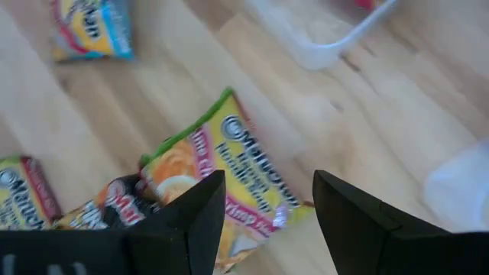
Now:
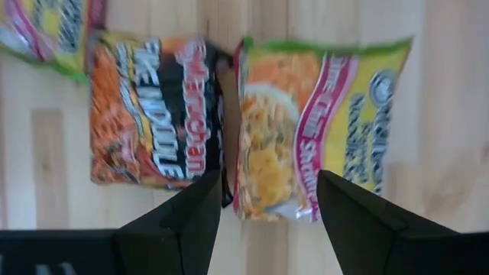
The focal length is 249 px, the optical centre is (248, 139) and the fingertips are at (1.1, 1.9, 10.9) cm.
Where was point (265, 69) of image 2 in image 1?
[161, 169]
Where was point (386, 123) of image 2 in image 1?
[254, 144]
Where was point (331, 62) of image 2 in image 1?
[192, 137]
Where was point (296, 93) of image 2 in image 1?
[187, 170]
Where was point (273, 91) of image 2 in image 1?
[174, 179]
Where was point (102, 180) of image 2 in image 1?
out of view
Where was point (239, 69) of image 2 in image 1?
[147, 181]
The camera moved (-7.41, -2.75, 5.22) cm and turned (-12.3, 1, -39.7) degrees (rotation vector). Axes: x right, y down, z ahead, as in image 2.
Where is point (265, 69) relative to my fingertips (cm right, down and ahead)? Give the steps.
Same point in image 1: (161, 169)
Lens distortion: small
With the camera's turn undone = (161, 169) rotated by (12.3, -1, 39.7) degrees = (173, 54)
Parallax in x = 173 - 265 = -92 px
Pixels from centre = 173 - 248 = -75 px
Depth = (focal length · move right - pixels from centre · move ahead) / parallax = (249 · (-7.41) - (-75) · 5.22) / (-92) = (-1845.09 - (-391.5)) / (-92) = -1453.59 / (-92) = 15.8 cm
Right of the camera = (x - centre x) · depth / focal length = (265 - 248) · 15.8 / 249 = 1.1 cm
Down from the camera = (y - centre y) · depth / focal length = (69 - 139) · 15.8 / 249 = -4.4 cm
From the fingertips = (right, down, depth) - fingertips = (1.1, -4.4, 15.8) - (1.1, 1.9, 10.9) = (0.0, -6.3, 4.9) cm
If I closed now, would that point be between the fingertips? no
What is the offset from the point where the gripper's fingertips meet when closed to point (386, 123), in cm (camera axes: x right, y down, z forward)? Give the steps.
Same point in image 1: (254, 144)
Lens distortion: small
With the camera's turn undone = (254, 144) rotated by (12.3, -1, 39.7) degrees = (263, 95)
Parallax in x = 263 - 386 = -123 px
Pixels from centre = 263 - 248 = 15 px
Depth = (focal length · move right - pixels from centre · move ahead) / parallax = (249 · (-7.41) - 15 · 5.22) / (-123) = (-1845.09 - 78.3) / (-123) = -1923.39 / (-123) = 15.6 cm
Right of the camera = (x - centre x) · depth / focal length = (386 - 248) · 15.6 / 249 = 8.6 cm
Down from the camera = (y - centre y) · depth / focal length = (123 - 139) · 15.6 / 249 = -1.0 cm
From the fingertips = (right, down, depth) - fingertips = (8.6, -1.0, 15.6) - (1.1, 1.9, 10.9) = (7.5, -2.9, 4.7) cm
If I closed now, would that point be between the fingertips? no
